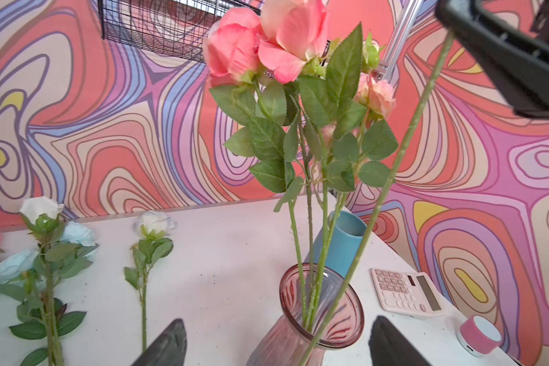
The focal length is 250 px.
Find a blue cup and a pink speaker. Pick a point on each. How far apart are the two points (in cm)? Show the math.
Blue cup: pixel (348, 242), depth: about 39.2 cm
Pink speaker: pixel (478, 334), depth: about 52.4 cm
Gap across the image: about 37.8 cm
Depth gap = 52.4 - 39.2 = 13.2 cm
Total distance = sqrt(gap across the image^2 + depth gap^2) = sqrt(37.8^2 + 13.2^2) = 40.0 cm
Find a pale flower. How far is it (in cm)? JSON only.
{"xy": [38, 206], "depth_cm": 42.3}
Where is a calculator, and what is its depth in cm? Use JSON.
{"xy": [407, 296], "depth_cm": 59.6}
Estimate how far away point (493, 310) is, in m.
0.629
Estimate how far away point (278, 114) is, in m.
0.269
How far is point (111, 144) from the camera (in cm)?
53.5
